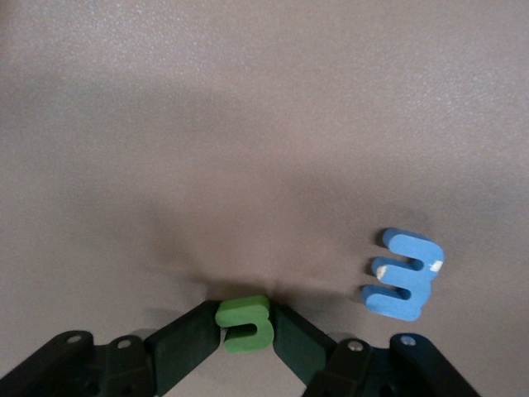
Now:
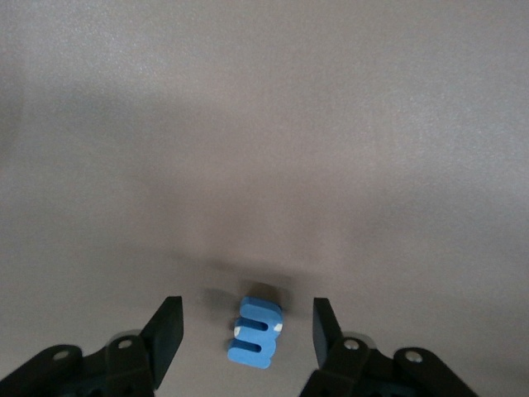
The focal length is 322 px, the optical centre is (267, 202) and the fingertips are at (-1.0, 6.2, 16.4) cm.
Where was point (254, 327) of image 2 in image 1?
[404, 266]
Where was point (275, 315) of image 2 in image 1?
[435, 249]
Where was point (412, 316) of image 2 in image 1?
out of view
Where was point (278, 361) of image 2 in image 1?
[431, 312]
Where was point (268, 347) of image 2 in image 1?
[420, 293]
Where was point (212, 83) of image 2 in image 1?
out of view
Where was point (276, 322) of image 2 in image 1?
[434, 259]
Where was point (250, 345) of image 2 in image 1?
[398, 290]
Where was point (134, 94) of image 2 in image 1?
out of view
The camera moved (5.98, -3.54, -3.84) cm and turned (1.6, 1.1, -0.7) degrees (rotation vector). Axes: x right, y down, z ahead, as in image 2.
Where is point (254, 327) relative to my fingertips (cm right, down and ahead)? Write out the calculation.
In image 1: (404, 266)
Lens distortion: small
With the camera's turn undone = (404, 266) rotated by (-1.6, -1.1, 0.7) degrees = (397, 276)
Disparity in x = 397 − 254 = 143 px
Pixels from centre = 397 − 267 = 130 px
Depth = (focal length × move right − pixels from centre × move ahead) ÷ disparity = (322 × 5.98 − 130 × (-3.84)) ÷ 143 = (1925.56 − (-499.2)) ÷ 143 = 2424.76 ÷ 143 = 17.0 cm
Right of the camera = (x − centre x) × depth ÷ focal length = (254 − 267) × 17.0 ÷ 322 = -0.7 cm
Down from the camera = (y − centre y) × depth ÷ focal length = (327 − 202) × 17.0 ÷ 322 = 6.6 cm
Offset = (right, down, depth) − fingertips = (-0.7, 6.6, 17.0) − (-1.0, 6.2, 16.4) = (0.3, 0.4, 0.6) cm
Would closing now pinch that exact spot? maybe
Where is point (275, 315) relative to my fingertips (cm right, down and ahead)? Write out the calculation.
In image 1: (435, 249)
Lens distortion: small
With the camera's turn undone = (435, 249) rotated by (-1.6, -1.1, 0.7) degrees = (427, 260)
Disparity in x = 427 − 275 = 152 px
Pixels from centre = 427 − 267 = 160 px
Depth = (focal length × move right − pixels from centre × move ahead) ÷ disparity = (322 × 5.98 − 160 × (-3.84)) ÷ 152 = (1925.56 − (-614.4)) ÷ 152 = 2539.96 ÷ 152 = 16.7 cm
Right of the camera = (x − centre x) × depth ÷ focal length = (275 − 267) × 16.7 ÷ 322 = 0.4 cm
Down from the camera = (y − centre y) × depth ÷ focal length = (315 − 202) × 16.7 ÷ 322 = 5.9 cm
Offset = (right, down, depth) − fingertips = (0.4, 5.9, 16.7) − (-1.0, 6.2, 16.4) = (1.4, -0.3, 0.3) cm
Would closing now pinch that exact spot? yes
